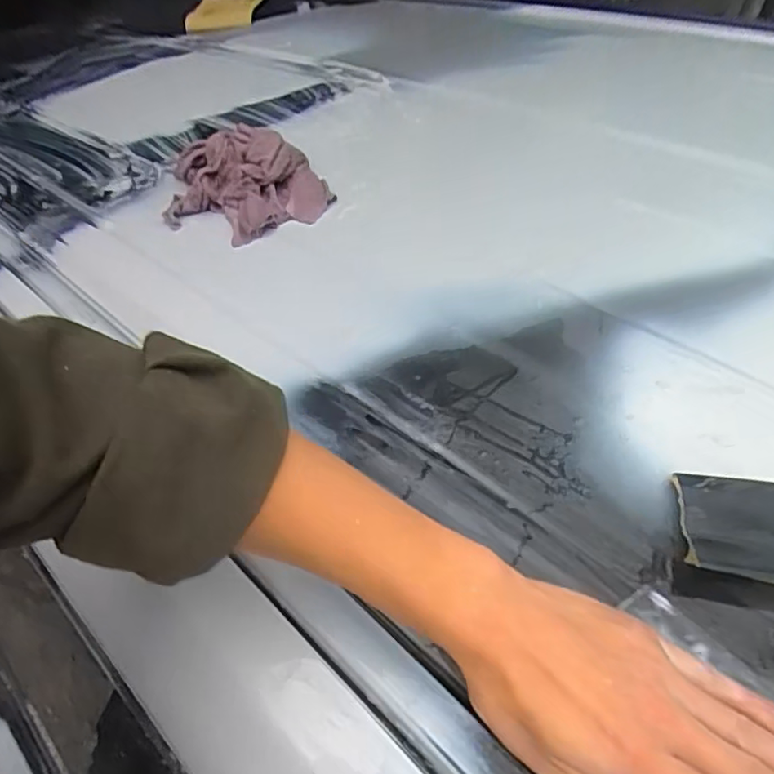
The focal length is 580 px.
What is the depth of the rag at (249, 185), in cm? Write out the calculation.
Endpoints: (172, 199), (335, 199)
True size: about 17.4 cm
Apparent size = 335 - 172 = 163 px
Distance from the camera = focal length * true size / apparent size = 580 * 17.4 / 163 = 61.9 cm
